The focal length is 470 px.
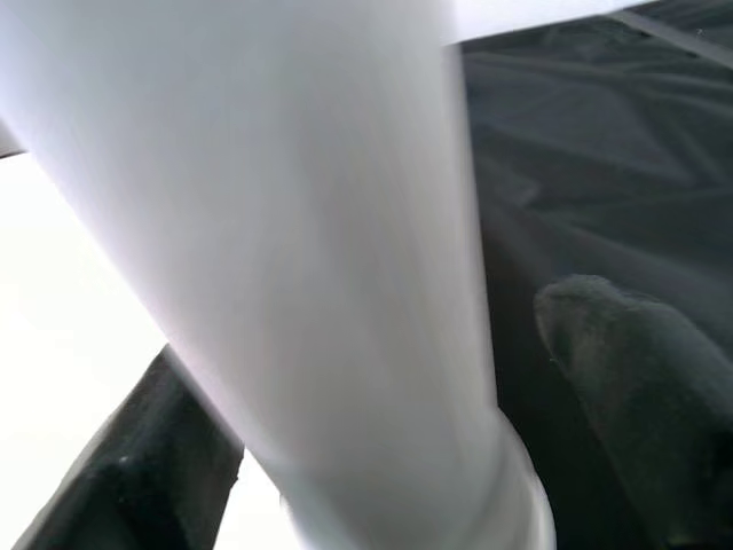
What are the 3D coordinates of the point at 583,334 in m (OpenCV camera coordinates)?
(0.038, 0.011, 0.082)

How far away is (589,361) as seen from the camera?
8.0 cm

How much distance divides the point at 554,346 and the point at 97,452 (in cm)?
8.1

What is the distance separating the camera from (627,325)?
7.2 centimetres

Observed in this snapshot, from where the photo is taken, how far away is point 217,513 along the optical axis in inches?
2.94

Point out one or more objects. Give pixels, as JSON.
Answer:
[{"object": "leg", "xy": [298, 262]}]

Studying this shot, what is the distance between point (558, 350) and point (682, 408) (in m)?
0.03

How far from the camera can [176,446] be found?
0.06 m

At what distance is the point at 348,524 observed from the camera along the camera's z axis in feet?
0.23

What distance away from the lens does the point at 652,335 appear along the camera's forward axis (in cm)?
6.8

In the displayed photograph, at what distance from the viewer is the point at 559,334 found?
91 millimetres

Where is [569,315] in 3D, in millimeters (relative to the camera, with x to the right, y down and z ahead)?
(38, 9, 87)

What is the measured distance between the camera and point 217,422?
73mm
